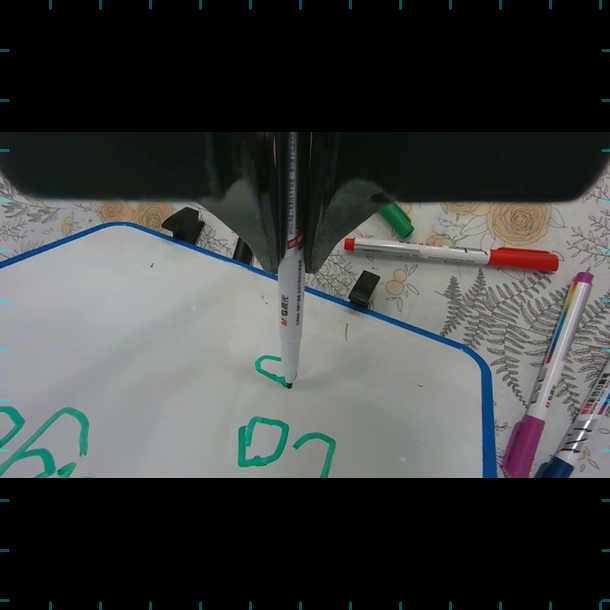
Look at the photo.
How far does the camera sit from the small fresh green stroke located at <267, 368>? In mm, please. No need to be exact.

196

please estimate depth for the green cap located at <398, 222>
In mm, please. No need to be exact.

265

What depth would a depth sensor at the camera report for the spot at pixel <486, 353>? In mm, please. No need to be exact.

250

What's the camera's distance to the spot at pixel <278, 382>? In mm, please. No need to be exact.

191

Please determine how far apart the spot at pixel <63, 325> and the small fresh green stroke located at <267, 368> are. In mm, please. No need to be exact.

113

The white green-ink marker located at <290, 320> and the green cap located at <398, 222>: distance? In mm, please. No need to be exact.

156

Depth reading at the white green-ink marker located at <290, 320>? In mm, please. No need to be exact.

145

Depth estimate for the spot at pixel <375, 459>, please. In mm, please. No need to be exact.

166

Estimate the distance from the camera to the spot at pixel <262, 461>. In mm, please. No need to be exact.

155

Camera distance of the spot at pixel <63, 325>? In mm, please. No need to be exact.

186

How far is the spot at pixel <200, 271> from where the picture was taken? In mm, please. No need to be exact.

248

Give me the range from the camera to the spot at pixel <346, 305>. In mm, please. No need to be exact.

250

